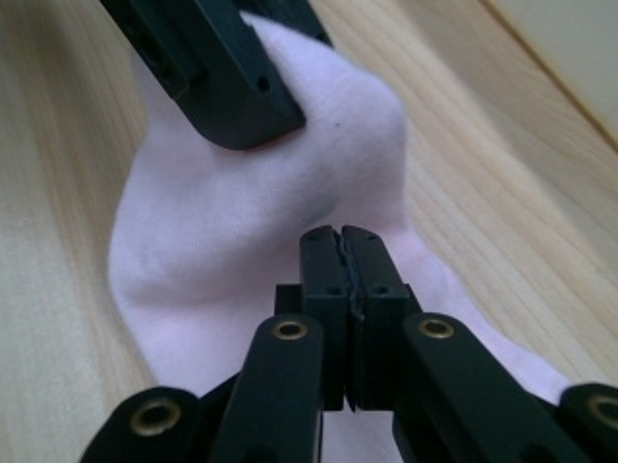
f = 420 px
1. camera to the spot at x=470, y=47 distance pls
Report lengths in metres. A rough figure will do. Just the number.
0.18
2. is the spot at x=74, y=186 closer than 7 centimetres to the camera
No
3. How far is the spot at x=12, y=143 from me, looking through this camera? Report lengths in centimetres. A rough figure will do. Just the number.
13
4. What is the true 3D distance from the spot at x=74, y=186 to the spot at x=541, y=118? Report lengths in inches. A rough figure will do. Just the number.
7
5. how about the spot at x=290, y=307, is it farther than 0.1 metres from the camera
No
